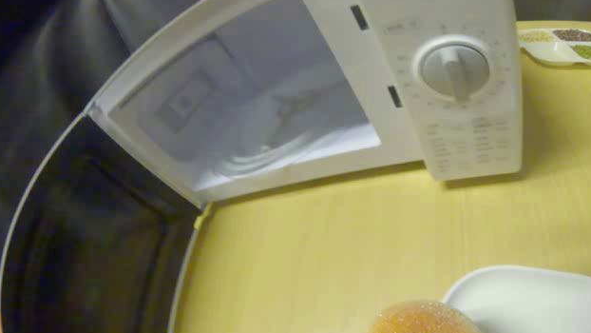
1. Give the depth of point (256,99) relative to the camera. Answer in centimeters.
51.4 cm
2. Pick the farther one: the white microwave at (430,45) or point (351,173).
point (351,173)
3. Order point (300,213) and point (476,37) by distance to the camera: which is closest?
point (476,37)
4. What depth would a depth sensor at the camera report for the white plate at (562,326)? Answer in centimeters.
10.5 cm
